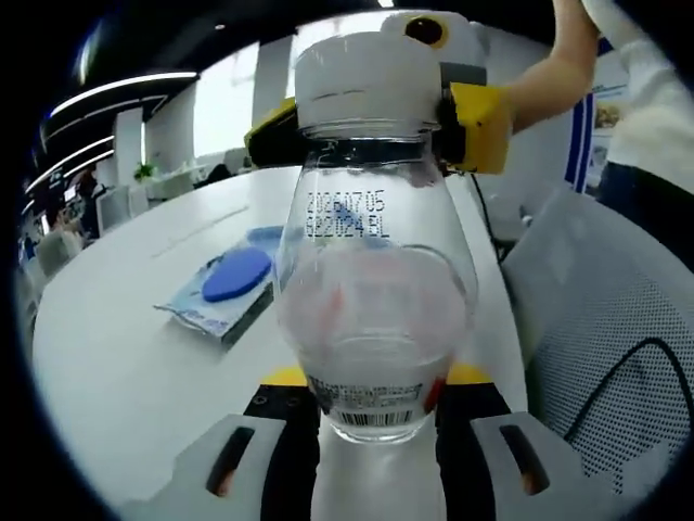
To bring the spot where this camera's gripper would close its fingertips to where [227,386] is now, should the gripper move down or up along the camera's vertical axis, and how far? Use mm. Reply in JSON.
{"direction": "down", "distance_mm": 42}

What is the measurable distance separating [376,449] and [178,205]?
895 millimetres

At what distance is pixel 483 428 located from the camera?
2.08 inches

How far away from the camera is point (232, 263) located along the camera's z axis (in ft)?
0.864

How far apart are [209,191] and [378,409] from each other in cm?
99.6

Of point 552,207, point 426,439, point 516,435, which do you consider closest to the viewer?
point 516,435

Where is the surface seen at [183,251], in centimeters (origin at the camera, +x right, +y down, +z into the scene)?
(-33.1, -3.0, 31.2)

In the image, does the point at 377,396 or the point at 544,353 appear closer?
the point at 377,396

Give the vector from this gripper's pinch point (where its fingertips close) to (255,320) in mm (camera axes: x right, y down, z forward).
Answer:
(-108, 1, 77)

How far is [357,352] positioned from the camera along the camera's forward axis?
0.061 m

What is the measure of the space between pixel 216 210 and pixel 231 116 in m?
3.385

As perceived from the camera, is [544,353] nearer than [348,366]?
No

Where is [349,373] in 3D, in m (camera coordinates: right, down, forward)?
(-0.006, 0.032, 0.064)

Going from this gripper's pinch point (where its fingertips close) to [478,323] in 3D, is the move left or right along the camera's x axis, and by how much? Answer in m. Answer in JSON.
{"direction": "right", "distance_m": 0.116}

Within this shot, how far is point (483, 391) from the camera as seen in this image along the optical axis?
0.248 feet

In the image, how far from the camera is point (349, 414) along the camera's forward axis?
0.248ft

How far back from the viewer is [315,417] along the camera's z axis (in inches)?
3.12

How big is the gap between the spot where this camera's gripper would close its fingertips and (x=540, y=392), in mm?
165

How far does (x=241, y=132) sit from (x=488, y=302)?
3723 millimetres

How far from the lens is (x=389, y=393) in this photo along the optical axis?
6.8 cm

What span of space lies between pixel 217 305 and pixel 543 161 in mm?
2137

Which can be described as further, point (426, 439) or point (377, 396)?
point (426, 439)

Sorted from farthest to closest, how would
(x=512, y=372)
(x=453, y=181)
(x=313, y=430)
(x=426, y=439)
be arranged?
(x=453, y=181)
(x=512, y=372)
(x=426, y=439)
(x=313, y=430)

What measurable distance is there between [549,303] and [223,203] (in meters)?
0.761

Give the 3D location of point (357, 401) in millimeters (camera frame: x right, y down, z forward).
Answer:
(-4, 46, 70)

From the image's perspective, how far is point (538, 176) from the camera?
1394 millimetres

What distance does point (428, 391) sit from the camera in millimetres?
74
